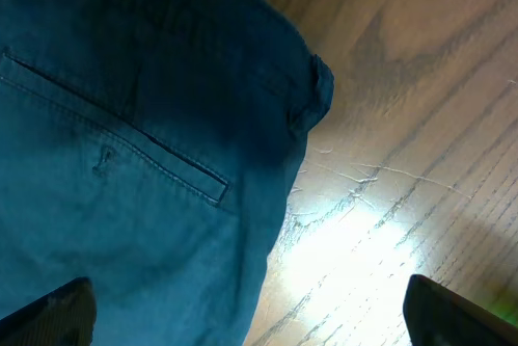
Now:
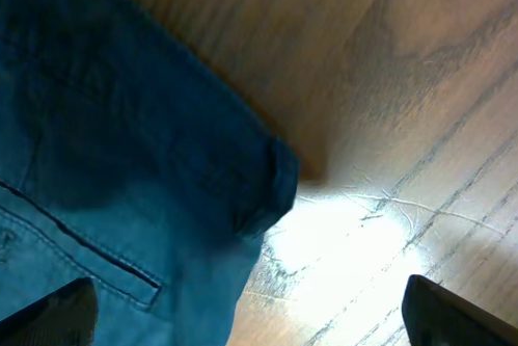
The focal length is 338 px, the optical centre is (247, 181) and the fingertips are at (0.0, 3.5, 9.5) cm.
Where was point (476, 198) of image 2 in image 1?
[448, 169]
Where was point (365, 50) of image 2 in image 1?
[364, 56]
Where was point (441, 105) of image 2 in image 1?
[420, 97]
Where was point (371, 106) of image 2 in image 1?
[368, 97]
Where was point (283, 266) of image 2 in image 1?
[299, 219]
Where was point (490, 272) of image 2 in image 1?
[460, 230]
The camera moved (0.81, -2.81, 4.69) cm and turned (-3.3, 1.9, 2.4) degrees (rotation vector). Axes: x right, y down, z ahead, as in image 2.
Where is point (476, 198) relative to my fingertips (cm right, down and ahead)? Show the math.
Match in image 1: (448, 169)
Lens distortion: small
Without the rotation = (448, 169) rotated by (3.3, -1.9, -2.4) degrees = (433, 142)
Shift in y = 142 - 198 = -56 px
Pixels from centre = 142 - 181 = -39 px
Depth = (focal length * move down - pixels from centre * move ahead) / shift = (338 * (-2.81) - (-39) * 4.69) / (-56) = (-949.78 - (-182.91)) / (-56) = -766.87 / (-56) = 13.7 cm
Right of the camera = (x - centre x) * depth / focal length = (476 - 247) * 13.7 / 338 = 9.3 cm
Down from the camera = (y - centre y) * depth / focal length = (198 - 181) * 13.7 / 338 = 0.7 cm
Offset = (right, down, depth) - fingertips = (9.3, 0.7, 13.7) - (0.0, 3.5, 9.5) = (9.3, -2.8, 4.2) cm
If I closed now, would that point be between the fingertips? no
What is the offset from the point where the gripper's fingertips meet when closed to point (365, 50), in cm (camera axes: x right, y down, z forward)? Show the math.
Match in image 1: (364, 56)
Lens distortion: small
Without the rotation = (364, 56) rotated by (3.3, -1.9, -2.4) degrees = (348, 30)
Shift in y = 30 - 50 = -20 px
Pixels from centre = 30 - 181 = -151 px
Depth = (focal length * move down - pixels from centre * move ahead) / shift = (338 * (-2.81) - (-151) * 4.69) / (-20) = (-949.78 - (-708.19)) / (-20) = -241.59 / (-20) = 12.1 cm
Right of the camera = (x - centre x) * depth / focal length = (365 - 247) * 12.1 / 338 = 4.2 cm
Down from the camera = (y - centre y) * depth / focal length = (50 - 181) * 12.1 / 338 = -4.7 cm
Offset = (right, down, depth) - fingertips = (4.2, -4.7, 12.1) - (0.0, 3.5, 9.5) = (4.2, -8.2, 2.6) cm
If I closed now, would that point be between the fingertips? no
